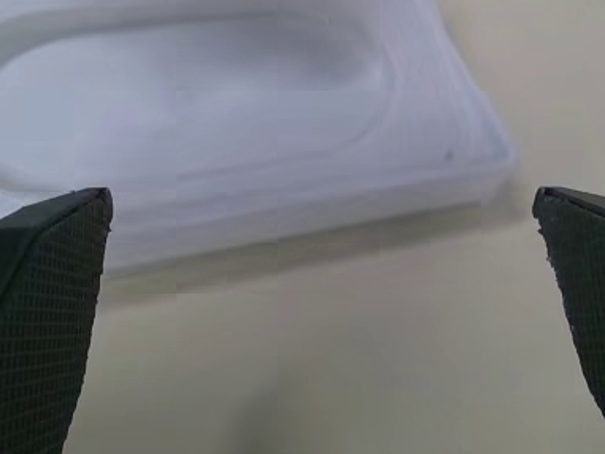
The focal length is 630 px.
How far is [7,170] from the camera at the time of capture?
167 mm

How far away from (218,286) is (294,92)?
0.07m

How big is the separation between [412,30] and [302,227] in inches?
3.64

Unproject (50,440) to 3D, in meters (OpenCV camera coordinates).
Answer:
(-0.029, 0.025, 0.073)

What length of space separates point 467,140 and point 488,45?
50 mm

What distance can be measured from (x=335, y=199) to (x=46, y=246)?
112 mm

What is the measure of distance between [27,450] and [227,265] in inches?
3.87

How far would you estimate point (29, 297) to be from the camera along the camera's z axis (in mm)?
69

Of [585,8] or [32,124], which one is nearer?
[32,124]

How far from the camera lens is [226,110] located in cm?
19.0

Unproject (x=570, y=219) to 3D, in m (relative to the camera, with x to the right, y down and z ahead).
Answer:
(0.039, -0.001, 0.094)

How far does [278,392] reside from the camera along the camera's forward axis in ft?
0.49

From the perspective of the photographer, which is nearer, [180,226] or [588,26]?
[180,226]

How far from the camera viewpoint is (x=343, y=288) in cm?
16.6

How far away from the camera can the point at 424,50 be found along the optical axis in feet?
0.71

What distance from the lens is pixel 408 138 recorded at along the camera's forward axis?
0.19m

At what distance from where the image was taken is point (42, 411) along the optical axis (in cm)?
7.1

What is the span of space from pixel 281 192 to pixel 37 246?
0.11 meters

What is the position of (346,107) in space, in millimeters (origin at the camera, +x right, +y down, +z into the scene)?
(14, -38, 198)

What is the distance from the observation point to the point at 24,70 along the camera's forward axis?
0.608 feet
